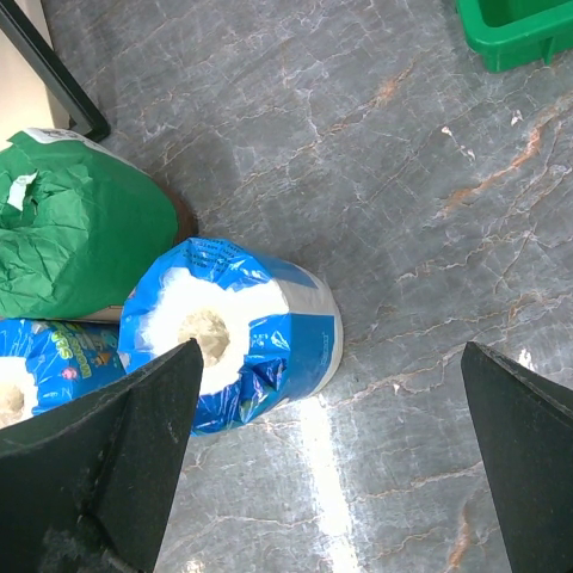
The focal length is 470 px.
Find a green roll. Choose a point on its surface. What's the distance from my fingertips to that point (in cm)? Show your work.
Where the fingertips would meet: at (330, 352), depth: about 14.9 cm
Green roll: at (69, 223), depth: about 27.5 cm
Forward = object depth - fingertip depth = 27.5 - 14.9 = 12.6 cm
Right of the fingertips: about -15.7 cm
Down from the fingertips: about -5.9 cm
Distance = sqrt(forward^2 + right^2 + down^2) = sqrt(12.6^2 + (-15.7)^2 + (-5.9)^2) = 21.0 cm
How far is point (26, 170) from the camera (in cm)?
28.3
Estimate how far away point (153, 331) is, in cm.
26.6
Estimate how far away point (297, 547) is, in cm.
34.1
